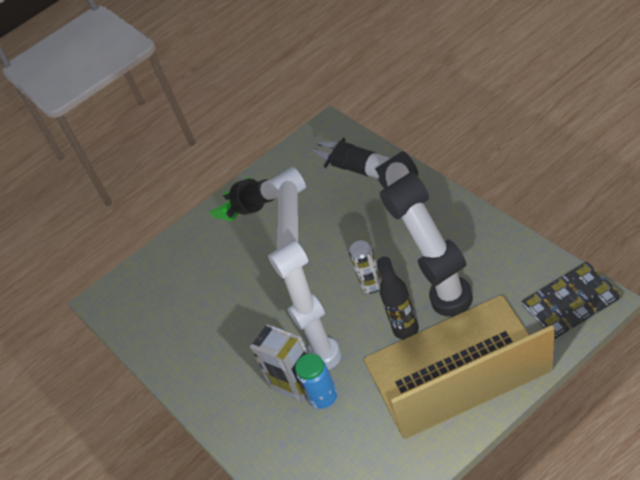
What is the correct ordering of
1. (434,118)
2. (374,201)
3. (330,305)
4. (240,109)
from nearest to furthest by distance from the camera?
(330,305) → (374,201) → (434,118) → (240,109)

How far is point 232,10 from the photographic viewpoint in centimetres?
467.4

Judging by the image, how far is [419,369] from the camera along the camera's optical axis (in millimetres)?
2409

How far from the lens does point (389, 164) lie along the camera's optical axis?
2658mm

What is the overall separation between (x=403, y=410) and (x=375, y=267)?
0.456m

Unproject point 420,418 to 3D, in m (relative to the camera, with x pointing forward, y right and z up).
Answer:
(2.253, 0.201, -0.356)

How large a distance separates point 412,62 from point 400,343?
6.248ft

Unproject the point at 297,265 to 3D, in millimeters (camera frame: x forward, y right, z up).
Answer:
(2207, -44, -50)

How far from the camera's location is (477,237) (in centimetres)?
263.2

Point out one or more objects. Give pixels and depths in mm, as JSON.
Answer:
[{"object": "bottle", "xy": [396, 301], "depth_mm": 2391}, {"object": "book", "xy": [571, 299], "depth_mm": 2425}]

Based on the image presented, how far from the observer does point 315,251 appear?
2735 mm

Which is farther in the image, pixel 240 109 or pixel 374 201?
pixel 240 109

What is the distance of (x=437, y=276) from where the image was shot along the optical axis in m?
2.394

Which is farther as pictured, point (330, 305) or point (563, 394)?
point (563, 394)

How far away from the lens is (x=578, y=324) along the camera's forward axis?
2395 millimetres

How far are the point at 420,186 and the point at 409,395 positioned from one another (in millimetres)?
472

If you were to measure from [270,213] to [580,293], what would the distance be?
0.833 meters

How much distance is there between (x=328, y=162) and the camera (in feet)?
9.042
